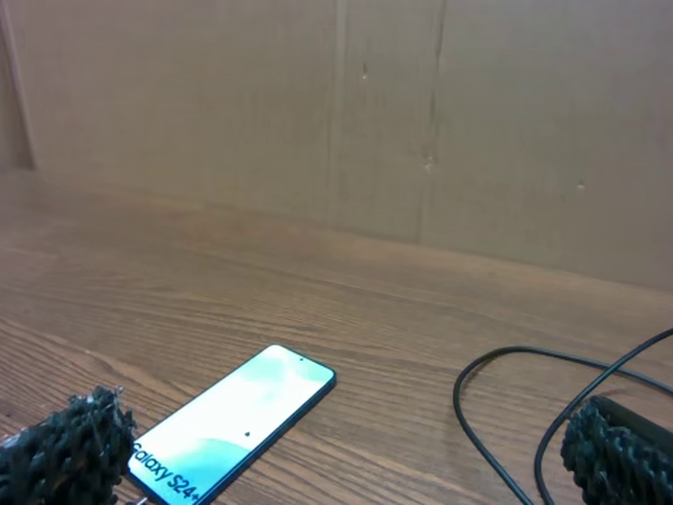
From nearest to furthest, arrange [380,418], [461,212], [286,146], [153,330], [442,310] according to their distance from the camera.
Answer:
[380,418]
[153,330]
[442,310]
[461,212]
[286,146]

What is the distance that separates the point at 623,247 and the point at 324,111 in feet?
1.422

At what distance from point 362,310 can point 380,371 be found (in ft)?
0.333

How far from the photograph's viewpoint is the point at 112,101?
81.2cm

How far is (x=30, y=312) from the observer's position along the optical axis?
1.564 feet

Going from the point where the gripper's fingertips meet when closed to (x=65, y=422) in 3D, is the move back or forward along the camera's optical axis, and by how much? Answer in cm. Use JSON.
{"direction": "back", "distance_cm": 1.7}

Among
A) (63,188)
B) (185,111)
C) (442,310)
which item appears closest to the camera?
(442,310)

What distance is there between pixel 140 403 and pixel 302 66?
1.586ft

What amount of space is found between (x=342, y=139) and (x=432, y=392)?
40.1cm

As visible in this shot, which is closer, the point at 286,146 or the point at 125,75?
the point at 286,146

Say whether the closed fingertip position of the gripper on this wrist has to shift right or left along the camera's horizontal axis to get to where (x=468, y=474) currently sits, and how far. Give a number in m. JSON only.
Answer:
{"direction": "right", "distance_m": 0.085}

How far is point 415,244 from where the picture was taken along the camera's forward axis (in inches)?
25.60

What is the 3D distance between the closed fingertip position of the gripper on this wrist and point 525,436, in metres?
0.289

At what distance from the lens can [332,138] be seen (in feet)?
2.163

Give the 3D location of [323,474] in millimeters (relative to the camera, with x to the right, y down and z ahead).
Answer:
(-8, 147, 301)

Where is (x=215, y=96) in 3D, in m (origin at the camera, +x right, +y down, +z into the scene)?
(-0.188, -0.244, 0.718)

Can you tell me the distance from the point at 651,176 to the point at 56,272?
71.0cm

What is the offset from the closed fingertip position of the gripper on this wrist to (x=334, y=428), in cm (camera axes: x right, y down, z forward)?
(-0.6, 9.6, 24.3)

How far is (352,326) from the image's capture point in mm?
460

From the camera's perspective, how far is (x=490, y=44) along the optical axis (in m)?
0.532

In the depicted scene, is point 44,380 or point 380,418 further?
point 44,380

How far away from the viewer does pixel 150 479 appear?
292 mm

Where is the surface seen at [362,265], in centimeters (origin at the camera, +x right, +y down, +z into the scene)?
(3.4, 1.7, 58.6)

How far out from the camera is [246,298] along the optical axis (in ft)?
1.667

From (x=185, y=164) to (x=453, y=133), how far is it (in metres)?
0.458

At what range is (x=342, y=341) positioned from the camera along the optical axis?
43.8 cm

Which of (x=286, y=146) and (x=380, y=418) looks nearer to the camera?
(x=380, y=418)
